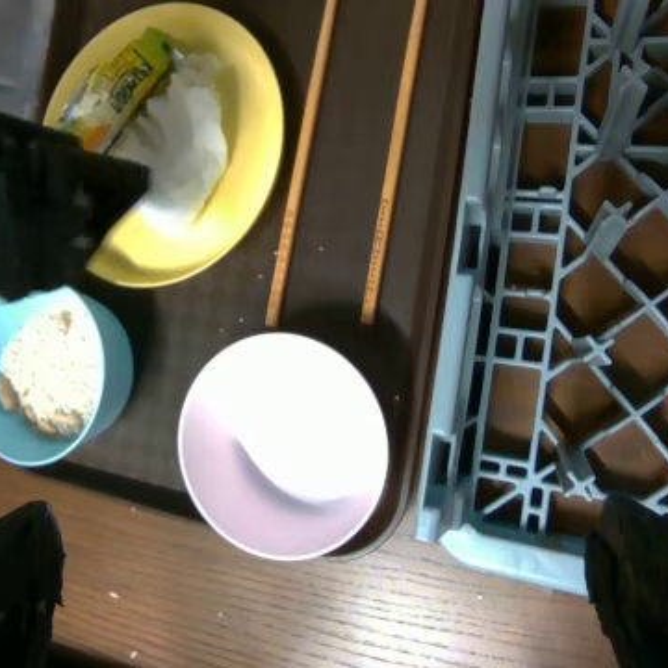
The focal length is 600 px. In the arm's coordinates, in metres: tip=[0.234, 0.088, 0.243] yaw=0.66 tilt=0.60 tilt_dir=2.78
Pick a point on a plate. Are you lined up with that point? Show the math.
Plate: at (214, 205)
Spot straight below the gripper: (449, 446)
Error right in the image ≈ -0.159 m
Error up in the image ≈ 0.139 m
Image right, in the arm's axes = (cos(yaw), sin(yaw)) = (cos(0.66), sin(0.66)) = (0.790, 0.613)
Image up, in the arm's axes = (-sin(yaw), cos(yaw)) = (-0.613, 0.790)
Move = error right * image right + error up * image up = -0.159 * (0.790, 0.613) + 0.139 * (-0.613, 0.790) = (-0.211, 0.012) m
Target = tip + move = (0.234, 0.088) + (-0.211, 0.012) = (0.023, 0.100) m
Length of the move = sqrt((-0.211)^2 + 0.012^2) = 0.211 m
Lined up (within 0.02 m)? 0.211 >= 0.02, so no
